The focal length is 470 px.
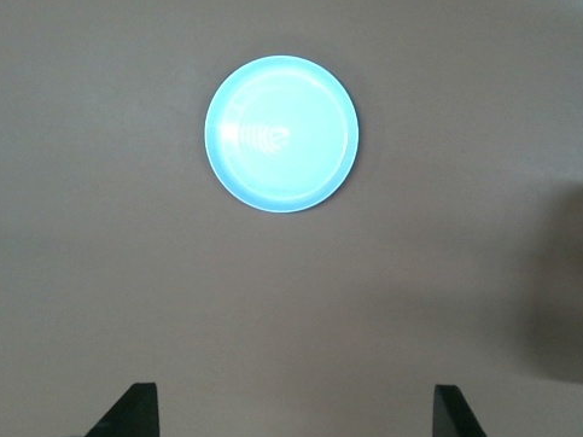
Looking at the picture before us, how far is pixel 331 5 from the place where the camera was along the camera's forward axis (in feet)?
1.85

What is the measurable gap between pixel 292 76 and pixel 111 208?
28.4 cm

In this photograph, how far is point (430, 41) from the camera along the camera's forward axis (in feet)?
1.82

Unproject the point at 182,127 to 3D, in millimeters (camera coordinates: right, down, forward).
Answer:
(-134, -113, 597)

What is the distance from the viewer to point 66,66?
23.82 inches

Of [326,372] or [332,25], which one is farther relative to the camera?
[326,372]

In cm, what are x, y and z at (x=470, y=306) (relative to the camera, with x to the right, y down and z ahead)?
(22.9, 11.2, 58.0)

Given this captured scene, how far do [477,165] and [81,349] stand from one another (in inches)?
22.40

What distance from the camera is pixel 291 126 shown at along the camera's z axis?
1.895ft

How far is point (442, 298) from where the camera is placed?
58.3 cm

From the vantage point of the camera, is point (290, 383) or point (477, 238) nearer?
point (477, 238)

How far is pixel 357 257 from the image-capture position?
590 millimetres

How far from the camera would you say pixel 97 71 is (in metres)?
0.60

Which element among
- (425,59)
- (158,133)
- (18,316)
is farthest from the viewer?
(18,316)

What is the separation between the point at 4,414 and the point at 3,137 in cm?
37.7

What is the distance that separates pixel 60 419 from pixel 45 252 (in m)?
0.23

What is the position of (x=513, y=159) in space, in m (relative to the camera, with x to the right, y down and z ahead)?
(0.273, -0.072, 0.558)

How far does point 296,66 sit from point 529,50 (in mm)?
280

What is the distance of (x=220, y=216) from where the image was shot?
60.3 centimetres

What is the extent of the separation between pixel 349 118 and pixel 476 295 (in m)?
0.27

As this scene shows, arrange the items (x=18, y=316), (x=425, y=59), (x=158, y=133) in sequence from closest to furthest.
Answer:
1. (x=425, y=59)
2. (x=158, y=133)
3. (x=18, y=316)

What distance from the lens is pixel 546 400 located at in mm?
581

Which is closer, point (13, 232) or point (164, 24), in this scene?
point (164, 24)
